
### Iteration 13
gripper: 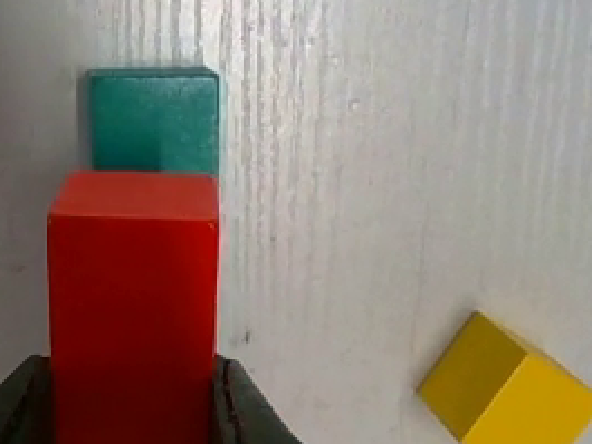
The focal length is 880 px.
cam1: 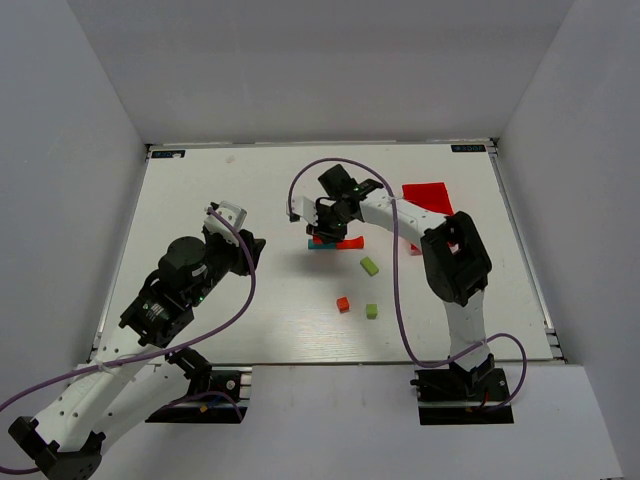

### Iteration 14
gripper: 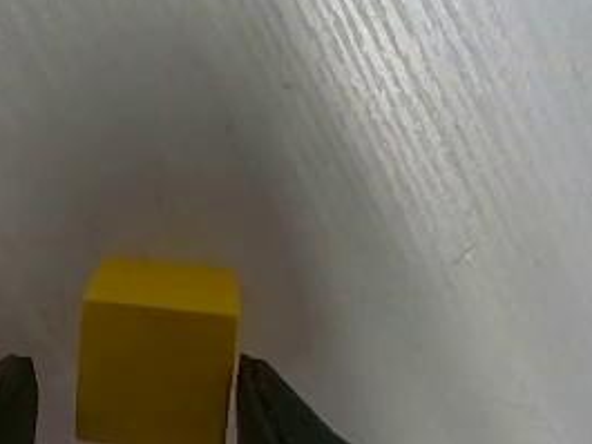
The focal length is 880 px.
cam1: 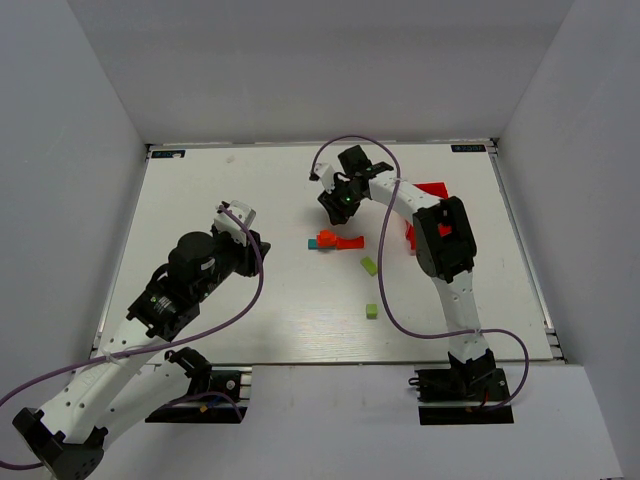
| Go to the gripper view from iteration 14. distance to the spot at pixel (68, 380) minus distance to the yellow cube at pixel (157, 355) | 2.4cm |
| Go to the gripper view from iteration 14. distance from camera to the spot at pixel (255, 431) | 11.5cm |
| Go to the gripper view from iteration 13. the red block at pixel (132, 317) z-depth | 12.9cm |
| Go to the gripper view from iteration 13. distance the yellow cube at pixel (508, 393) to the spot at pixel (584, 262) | 4.3cm |
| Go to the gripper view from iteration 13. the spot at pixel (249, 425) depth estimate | 11.0cm |
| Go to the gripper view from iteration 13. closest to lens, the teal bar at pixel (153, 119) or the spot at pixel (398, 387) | The teal bar at pixel (153, 119) |
